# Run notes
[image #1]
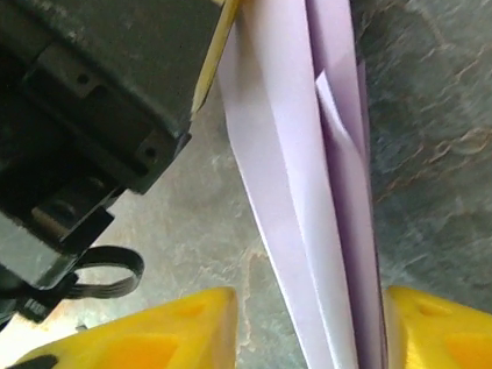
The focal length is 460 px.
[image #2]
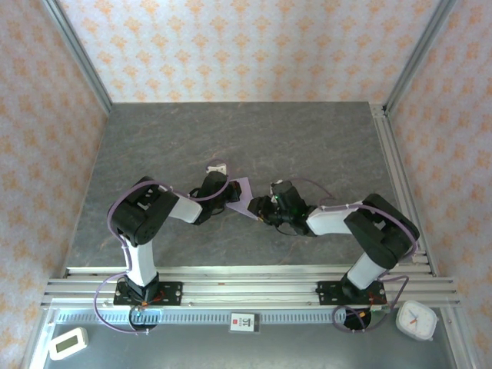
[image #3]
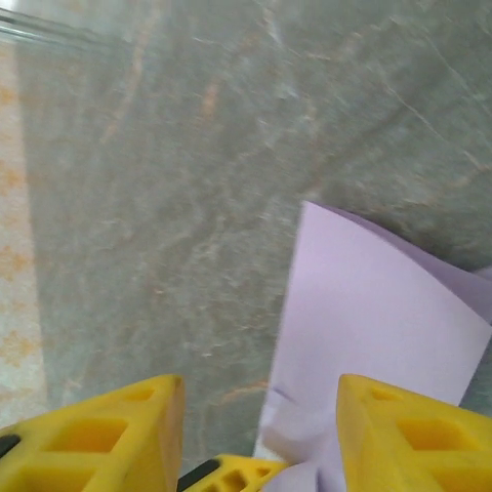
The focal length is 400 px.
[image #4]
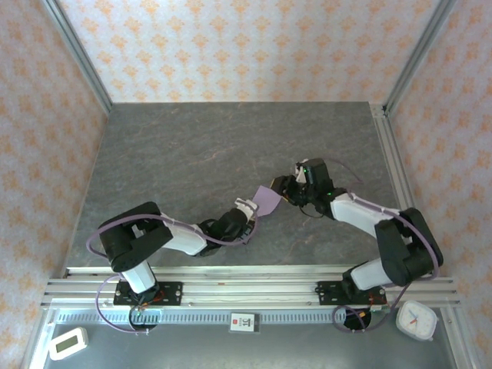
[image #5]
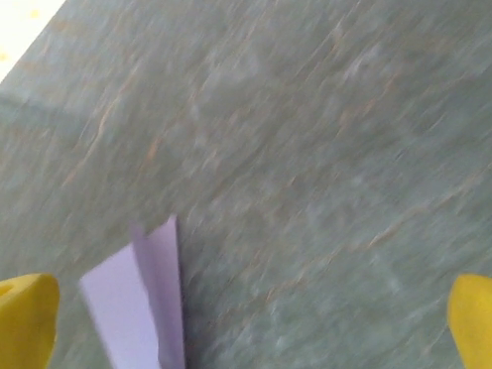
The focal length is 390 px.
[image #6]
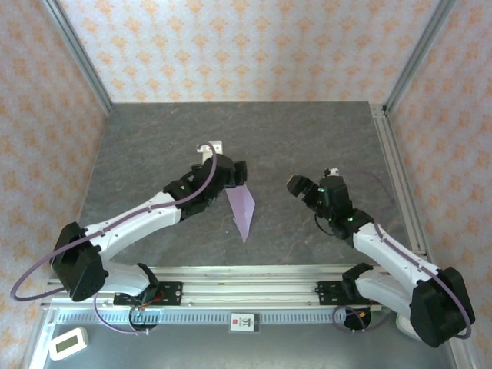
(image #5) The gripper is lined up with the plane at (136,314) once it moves 3.7 inches left and 7.1 inches down.
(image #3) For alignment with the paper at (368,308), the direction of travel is right.
